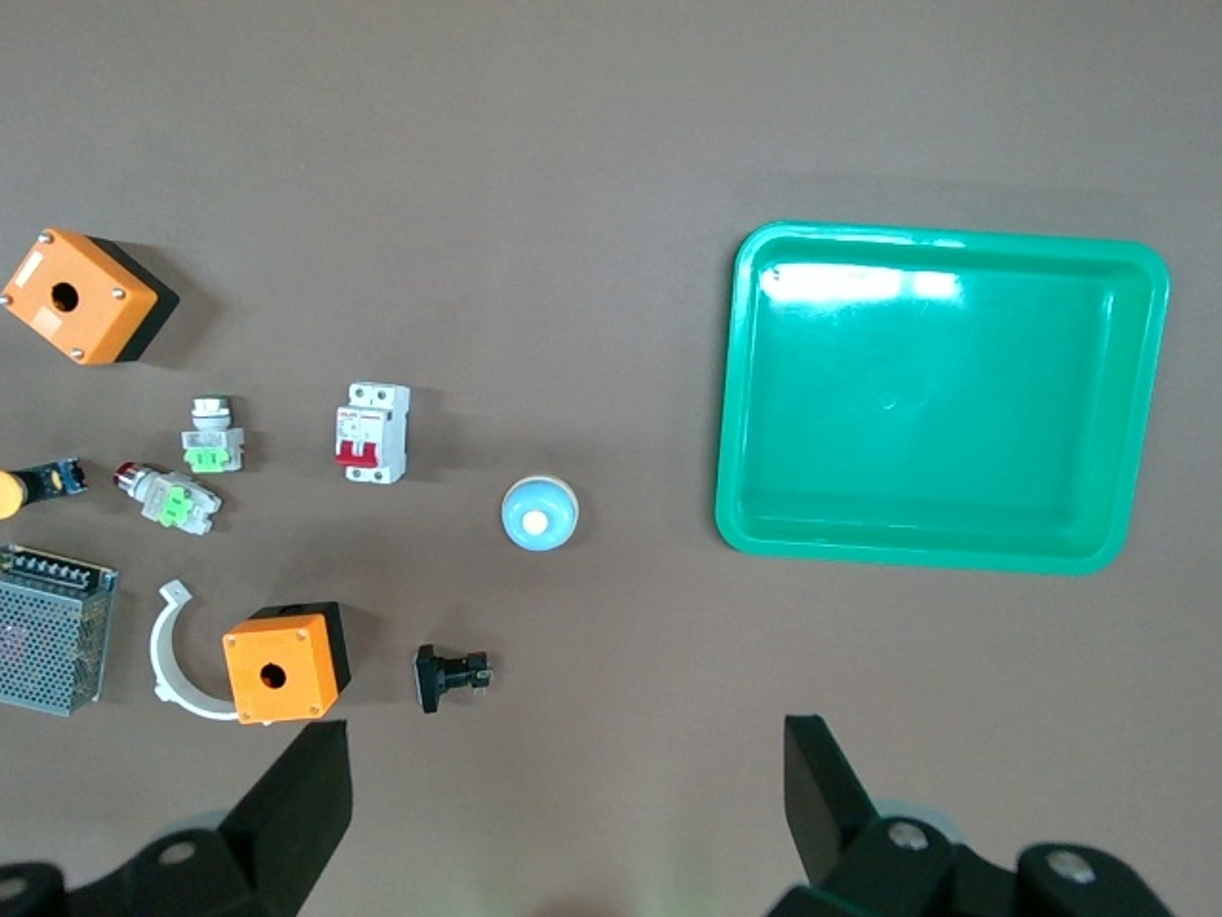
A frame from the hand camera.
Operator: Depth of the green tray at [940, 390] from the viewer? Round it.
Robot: Approximately 24 in.
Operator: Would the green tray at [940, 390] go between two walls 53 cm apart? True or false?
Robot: True.
